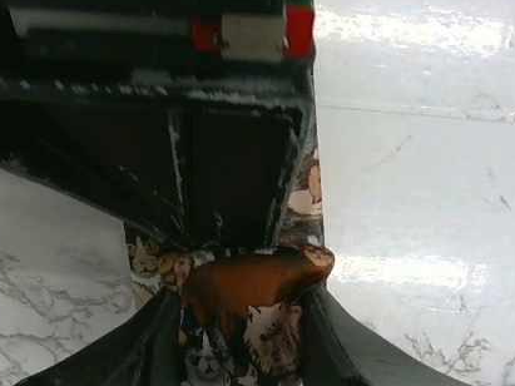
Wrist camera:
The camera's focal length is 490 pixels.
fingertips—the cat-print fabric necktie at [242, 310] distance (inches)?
About 0.7 inches from the cat-print fabric necktie at [242, 310].

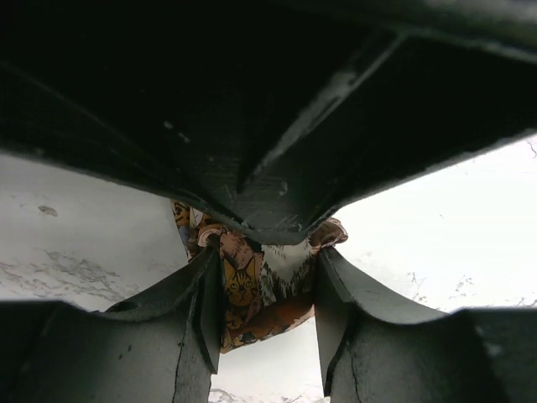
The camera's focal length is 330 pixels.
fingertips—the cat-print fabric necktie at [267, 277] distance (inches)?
About 1.3 inches from the cat-print fabric necktie at [267, 277].

